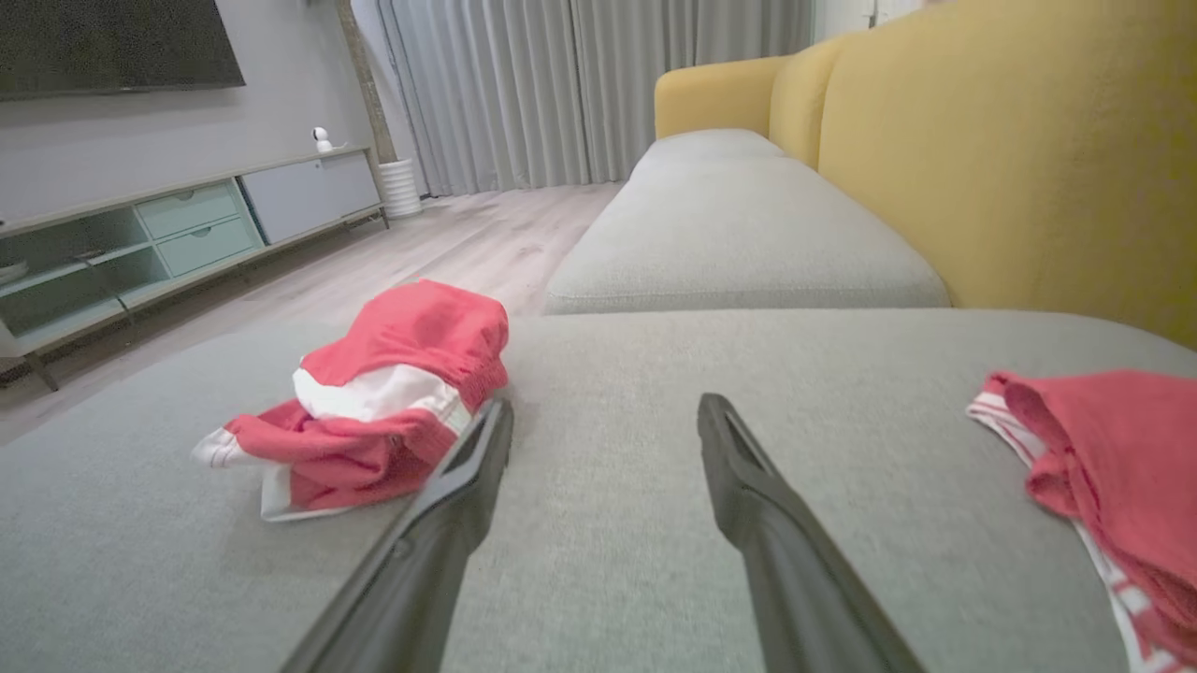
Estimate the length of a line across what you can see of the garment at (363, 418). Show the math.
Physical span ≈ 17.9 cm
Edges: (262, 503), (501, 305)
Span in the image = √((501 - 262)² + (503 - 305)²) = 310 px
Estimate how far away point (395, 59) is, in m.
3.46
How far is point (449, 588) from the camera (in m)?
0.07
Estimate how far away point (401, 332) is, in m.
0.27
